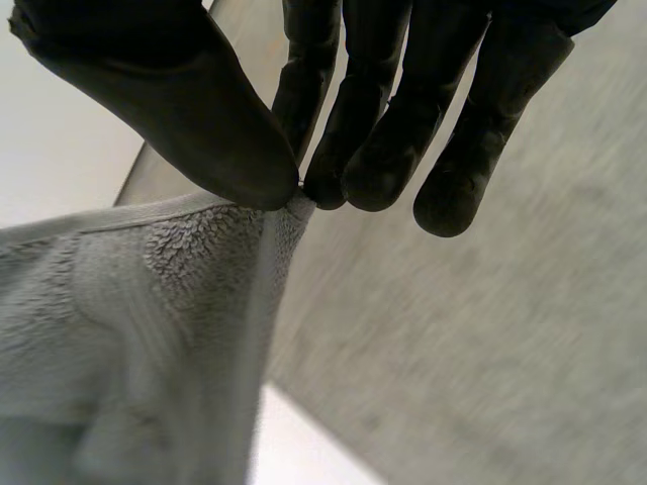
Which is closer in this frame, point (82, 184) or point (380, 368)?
point (380, 368)

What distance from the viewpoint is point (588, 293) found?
0.567 m

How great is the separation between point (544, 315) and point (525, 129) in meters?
0.289

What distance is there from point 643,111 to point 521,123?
0.513 ft

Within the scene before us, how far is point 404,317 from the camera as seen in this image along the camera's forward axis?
0.671 meters

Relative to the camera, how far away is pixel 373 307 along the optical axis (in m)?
0.696

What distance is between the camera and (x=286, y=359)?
2.478 ft

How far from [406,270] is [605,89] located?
0.400 m

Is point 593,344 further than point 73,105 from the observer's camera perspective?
No

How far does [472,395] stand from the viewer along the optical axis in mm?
616

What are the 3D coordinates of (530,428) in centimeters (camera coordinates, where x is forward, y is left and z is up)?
(58.0, -30.9, -27.9)

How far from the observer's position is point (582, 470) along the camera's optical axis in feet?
1.802

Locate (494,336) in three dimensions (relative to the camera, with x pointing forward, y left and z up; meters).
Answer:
(0.612, -0.270, -0.151)

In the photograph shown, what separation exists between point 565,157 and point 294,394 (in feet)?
1.988

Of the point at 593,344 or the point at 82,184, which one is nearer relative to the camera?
the point at 593,344

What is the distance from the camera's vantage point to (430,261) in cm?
66.4

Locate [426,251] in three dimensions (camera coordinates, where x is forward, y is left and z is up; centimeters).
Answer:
(66.8, -17.8, -2.0)

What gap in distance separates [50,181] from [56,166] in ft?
0.113

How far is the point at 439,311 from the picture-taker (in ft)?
2.131

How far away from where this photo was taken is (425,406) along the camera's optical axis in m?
0.644

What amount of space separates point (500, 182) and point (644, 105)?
213 millimetres
